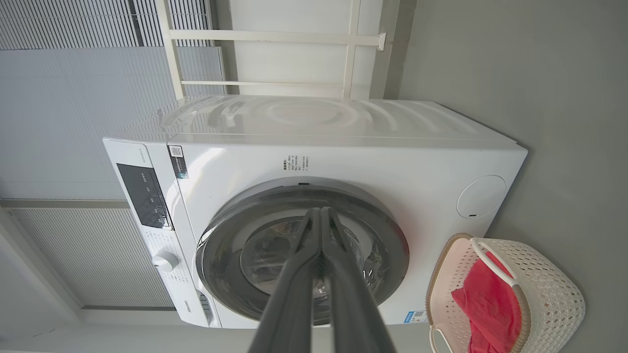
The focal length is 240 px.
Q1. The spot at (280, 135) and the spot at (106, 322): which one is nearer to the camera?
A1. The spot at (280, 135)

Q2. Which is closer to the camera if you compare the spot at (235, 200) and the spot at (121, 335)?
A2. The spot at (235, 200)

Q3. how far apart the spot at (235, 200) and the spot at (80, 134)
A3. 119.9 cm

